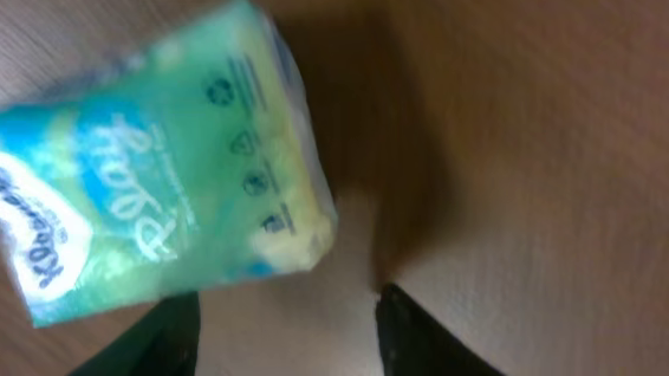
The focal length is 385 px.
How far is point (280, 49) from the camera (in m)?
0.075
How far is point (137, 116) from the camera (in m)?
0.069
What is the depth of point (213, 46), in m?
0.068
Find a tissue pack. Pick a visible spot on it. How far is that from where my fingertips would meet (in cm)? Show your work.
Where the fingertips would meet: pixel (286, 302), depth ~ 9.5 cm
Tissue pack: pixel (149, 175), depth ~ 7.2 cm
Forward = object depth - fingertip depth = 7.2 - 9.5 = -2.3 cm
Right of the fingertips ~ -2.6 cm
Down from the fingertips ~ -3.2 cm
Distance = sqrt(forward**2 + right**2 + down**2) = sqrt((-2.3)**2 + (-2.6)**2 + (-3.2)**2) = 4.7 cm
